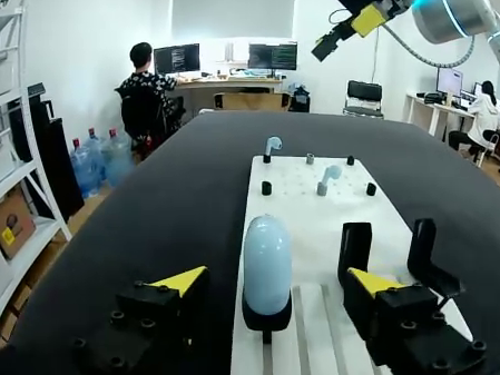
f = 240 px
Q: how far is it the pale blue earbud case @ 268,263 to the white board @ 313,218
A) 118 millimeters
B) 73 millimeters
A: A
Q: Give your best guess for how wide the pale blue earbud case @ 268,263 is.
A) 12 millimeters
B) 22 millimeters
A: B
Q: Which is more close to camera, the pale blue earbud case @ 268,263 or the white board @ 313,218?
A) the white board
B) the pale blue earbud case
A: B
